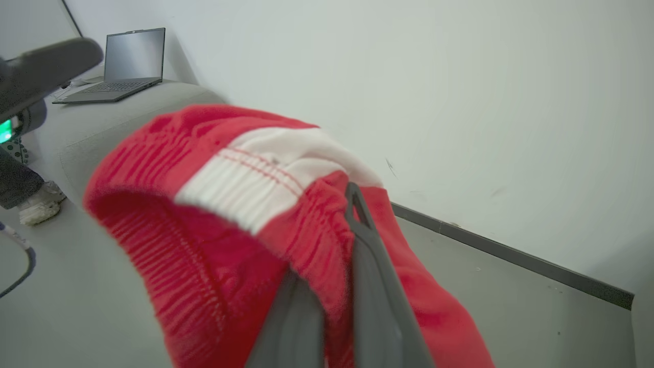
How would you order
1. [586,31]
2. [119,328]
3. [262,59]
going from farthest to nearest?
[262,59], [119,328], [586,31]

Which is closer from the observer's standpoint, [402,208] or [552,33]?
[552,33]

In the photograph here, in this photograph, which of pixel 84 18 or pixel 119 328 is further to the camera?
pixel 84 18

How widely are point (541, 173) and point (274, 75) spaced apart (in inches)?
28.60

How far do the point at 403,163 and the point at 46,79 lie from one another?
2.107ft

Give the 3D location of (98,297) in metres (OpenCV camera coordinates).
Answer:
(-0.576, 0.292, 0.612)

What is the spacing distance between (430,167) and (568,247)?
317mm

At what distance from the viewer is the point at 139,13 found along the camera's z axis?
41.97 inches

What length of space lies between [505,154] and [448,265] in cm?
29.7

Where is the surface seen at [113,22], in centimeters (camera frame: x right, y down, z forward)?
(-99.1, -73.9, 112.5)

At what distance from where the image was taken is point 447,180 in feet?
1.968

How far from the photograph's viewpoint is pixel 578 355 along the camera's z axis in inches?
17.01

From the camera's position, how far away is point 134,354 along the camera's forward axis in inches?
19.73

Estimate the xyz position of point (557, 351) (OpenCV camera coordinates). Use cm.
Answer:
(43.1, 31.8, 44.5)

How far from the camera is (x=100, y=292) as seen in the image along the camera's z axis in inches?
24.51

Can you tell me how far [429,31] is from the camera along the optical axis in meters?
0.451

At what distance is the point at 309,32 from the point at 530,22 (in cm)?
45.1

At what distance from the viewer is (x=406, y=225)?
73.8cm

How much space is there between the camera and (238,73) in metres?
0.908

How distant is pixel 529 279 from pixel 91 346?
984 millimetres

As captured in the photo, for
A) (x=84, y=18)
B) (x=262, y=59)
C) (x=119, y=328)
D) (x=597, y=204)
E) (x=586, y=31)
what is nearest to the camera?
(x=586, y=31)

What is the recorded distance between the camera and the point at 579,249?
48.6 cm

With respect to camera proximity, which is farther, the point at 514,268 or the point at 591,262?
the point at 514,268
